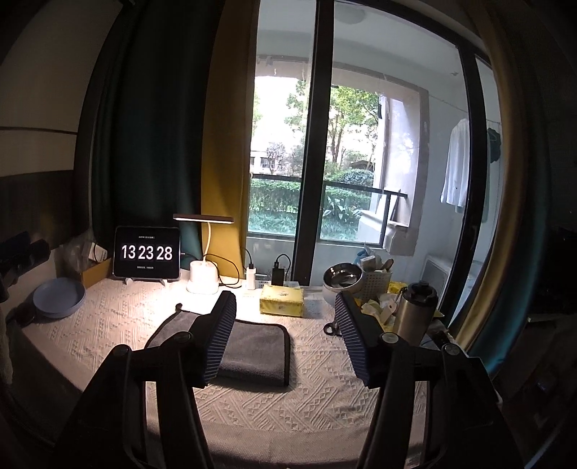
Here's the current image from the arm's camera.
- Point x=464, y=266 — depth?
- approx. 865 millimeters
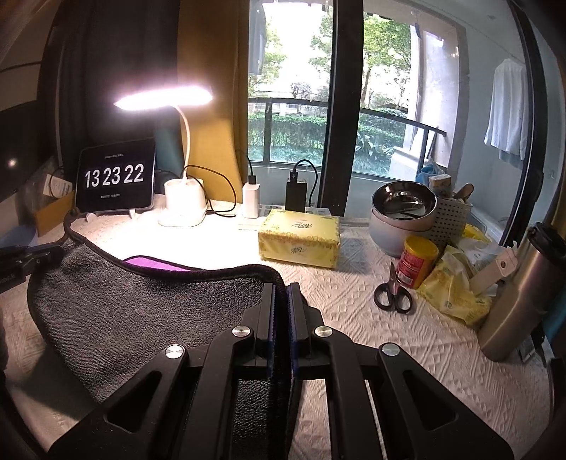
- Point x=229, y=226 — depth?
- approx. 429 millimeters
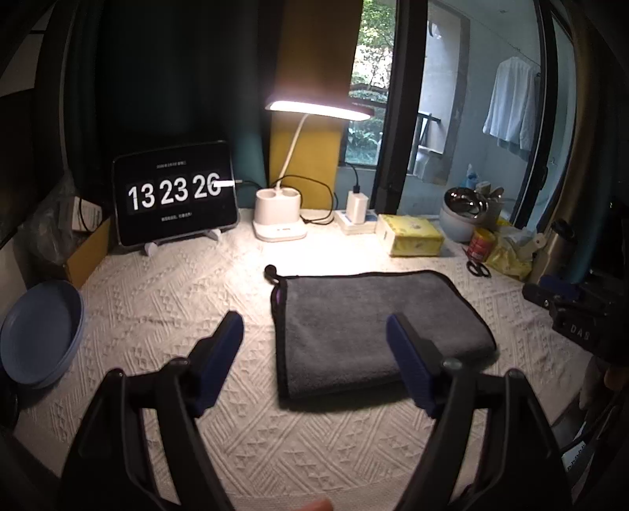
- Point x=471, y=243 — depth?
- approx. 474 millimeters
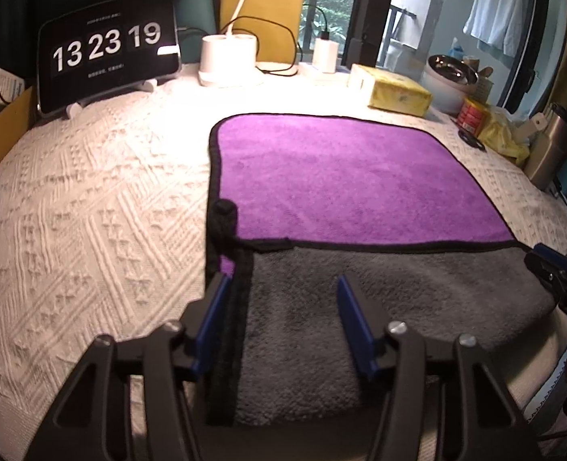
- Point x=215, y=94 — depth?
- approx. 294 millimeters
